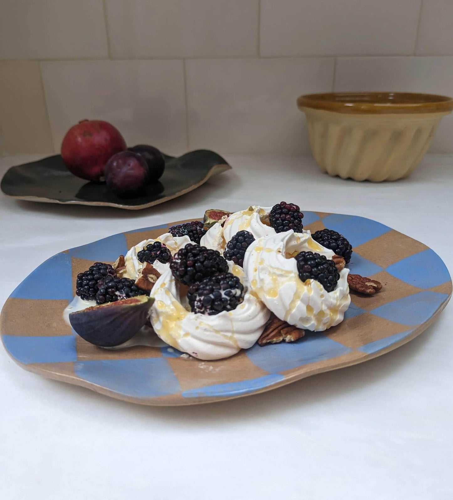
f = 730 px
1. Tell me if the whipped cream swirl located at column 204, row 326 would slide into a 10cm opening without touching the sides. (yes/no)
Yes
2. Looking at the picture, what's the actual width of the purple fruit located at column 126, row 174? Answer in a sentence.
I'd put it at 5cm.
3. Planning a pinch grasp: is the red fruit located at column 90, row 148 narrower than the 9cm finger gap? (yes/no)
Yes
